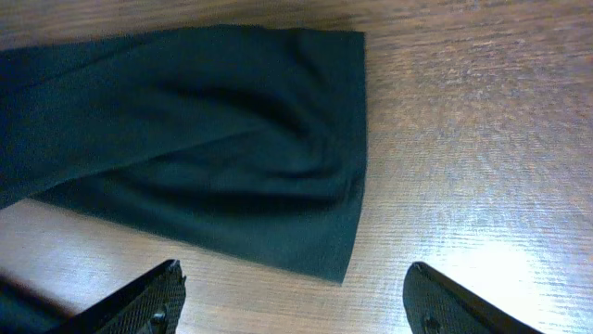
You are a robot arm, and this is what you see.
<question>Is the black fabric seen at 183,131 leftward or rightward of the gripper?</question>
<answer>Relative to my fingers, the black fabric seen at 183,131 is on my left.</answer>
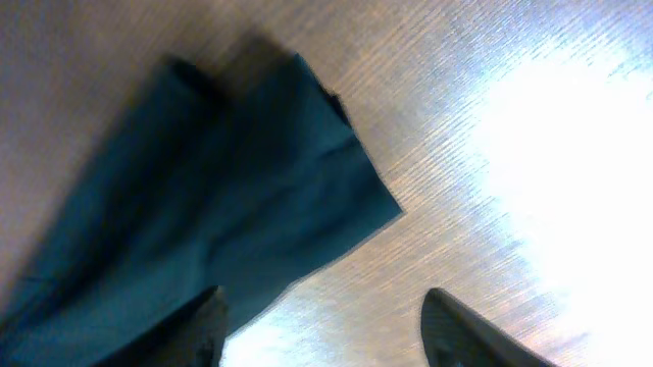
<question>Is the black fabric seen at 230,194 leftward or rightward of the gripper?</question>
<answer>Relative to my fingers, the black fabric seen at 230,194 is on my left.</answer>
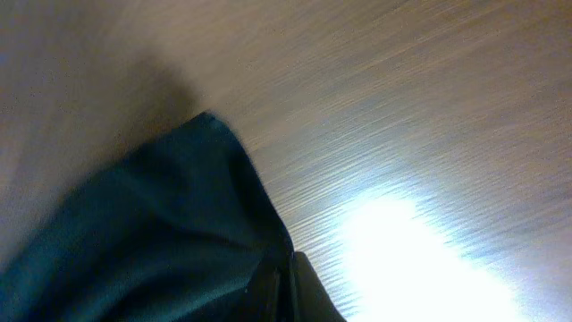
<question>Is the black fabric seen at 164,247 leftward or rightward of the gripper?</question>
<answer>Relative to my fingers, the black fabric seen at 164,247 is on my left.</answer>
